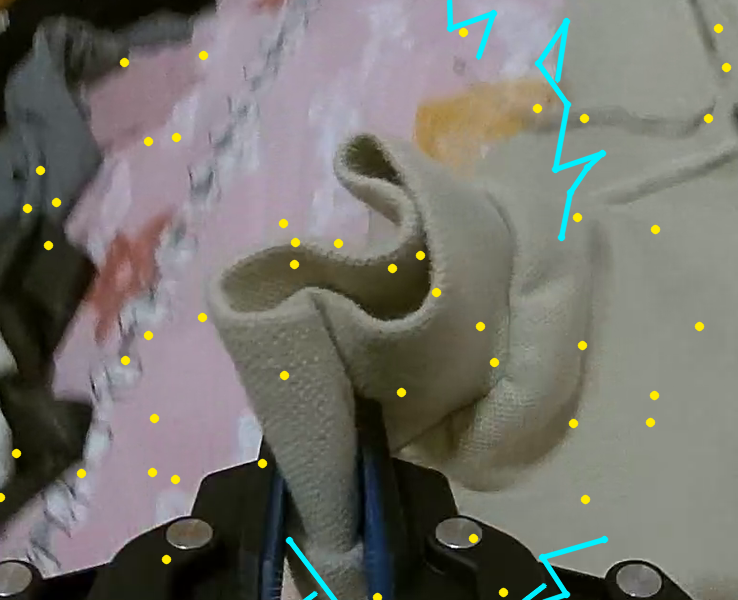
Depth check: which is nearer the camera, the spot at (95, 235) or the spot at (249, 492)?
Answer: spot at (249, 492)
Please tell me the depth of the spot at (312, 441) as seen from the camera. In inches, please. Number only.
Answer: 4.0
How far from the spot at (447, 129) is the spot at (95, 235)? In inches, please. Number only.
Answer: 16.8
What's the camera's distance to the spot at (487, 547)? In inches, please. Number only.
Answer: 3.2
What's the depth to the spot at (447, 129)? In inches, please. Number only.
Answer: 17.4
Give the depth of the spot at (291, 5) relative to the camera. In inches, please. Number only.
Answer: 29.6
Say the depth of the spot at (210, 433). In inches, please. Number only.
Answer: 14.9
